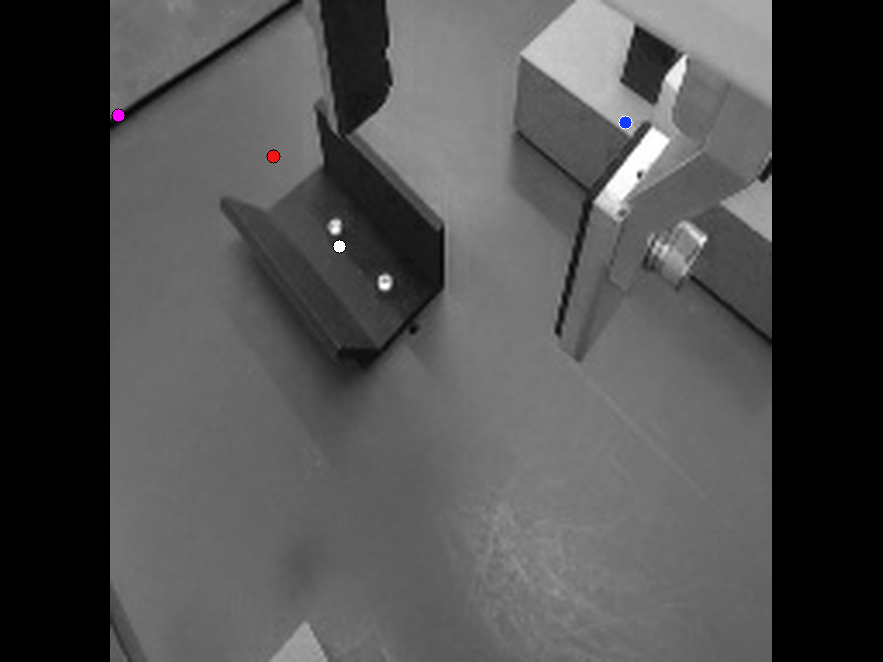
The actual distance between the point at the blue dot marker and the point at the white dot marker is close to 199 mm.
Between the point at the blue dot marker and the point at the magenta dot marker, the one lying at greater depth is the point at the magenta dot marker.
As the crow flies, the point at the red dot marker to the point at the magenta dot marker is 134 mm.
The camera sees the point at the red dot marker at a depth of 408 mm.
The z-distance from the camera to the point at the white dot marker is 365 mm.
